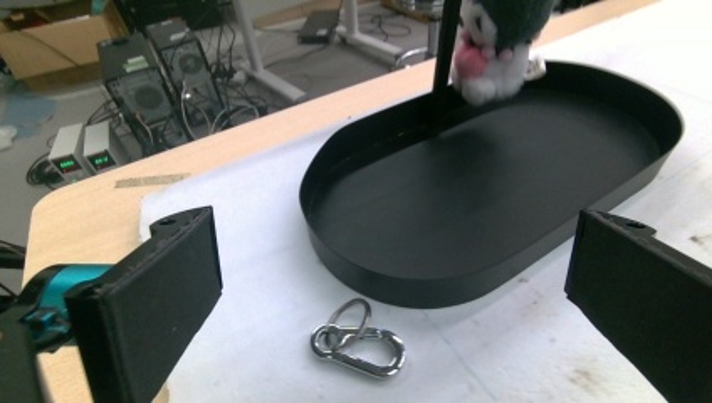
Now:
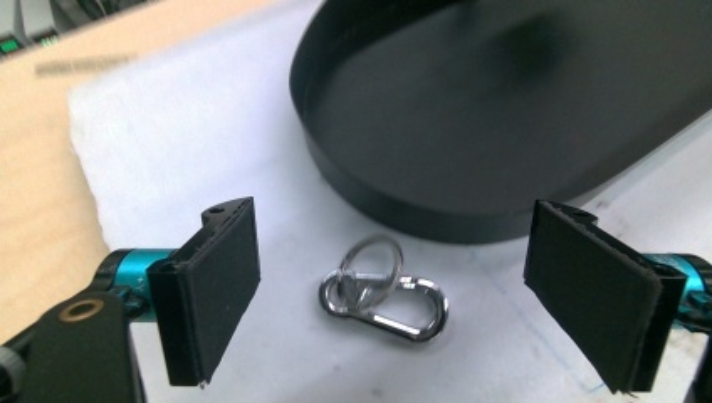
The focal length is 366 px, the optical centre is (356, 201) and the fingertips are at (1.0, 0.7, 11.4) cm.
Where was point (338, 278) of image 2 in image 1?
[325, 328]
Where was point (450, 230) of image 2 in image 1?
[409, 294]
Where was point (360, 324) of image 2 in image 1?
[340, 364]
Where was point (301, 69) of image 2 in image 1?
[308, 185]
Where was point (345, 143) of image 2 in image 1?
[337, 236]
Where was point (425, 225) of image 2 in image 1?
[391, 291]
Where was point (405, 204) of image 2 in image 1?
[372, 272]
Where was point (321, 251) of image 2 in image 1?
[315, 312]
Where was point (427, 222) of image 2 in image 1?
[389, 287]
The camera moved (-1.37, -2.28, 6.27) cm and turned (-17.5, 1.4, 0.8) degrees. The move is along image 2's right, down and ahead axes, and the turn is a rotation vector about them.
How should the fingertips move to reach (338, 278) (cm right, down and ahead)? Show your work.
Match in image 1: (325, 328)
Lens distortion: small
With the camera's turn undone = (325, 328) rotated by (17.5, -1.4, -0.8) degrees = (319, 212)
Parallax in y = 212 - 278 = -66 px
Pixels from centre = 212 - 201 = 11 px
Depth = (focal length * move down - pixels from centre * move ahead) / parallax = (366 * (-2.28) - 11 * 6.27) / (-66) = (-834.48 - 68.97) / (-66) = -903.45 / (-66) = 13.7 cm
Right of the camera = (x - centre x) * depth / focal length = (338 - 356) * 13.7 / 366 = -0.7 cm
Down from the camera = (y - centre y) * depth / focal length = (278 - 201) * 13.7 / 366 = 2.9 cm
From the fingertips = (right, down, depth) - fingertips = (-0.7, 2.9, 13.7) - (1.0, 0.7, 11.4) = (-1.7, 2.2, 2.3) cm
If I closed now, would that point be between the fingertips? no
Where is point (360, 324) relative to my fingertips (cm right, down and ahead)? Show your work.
Match in image 1: (340, 364)
Lens distortion: small
With the camera's turn undone = (340, 364) rotated by (17.5, -1.4, -0.8) degrees = (334, 243)
Parallax in y = 243 - 324 = -81 px
Pixels from centre = 243 - 201 = 42 px
Depth = (focal length * move down - pixels from centre * move ahead) / parallax = (366 * (-2.28) - 42 * 6.27) / (-81) = (-834.48 - 263.34) / (-81) = -1097.82 / (-81) = 13.6 cm
Right of the camera = (x - centre x) * depth / focal length = (360 - 356) * 13.6 / 366 = 0.1 cm
Down from the camera = (y - centre y) * depth / focal length = (324 - 201) * 13.6 / 366 = 4.6 cm
From the fingertips = (right, down, depth) - fingertips = (0.1, 4.6, 13.6) - (1.0, 0.7, 11.4) = (-0.9, 3.9, 2.2) cm
If I closed now, would that point be between the fingertips? no
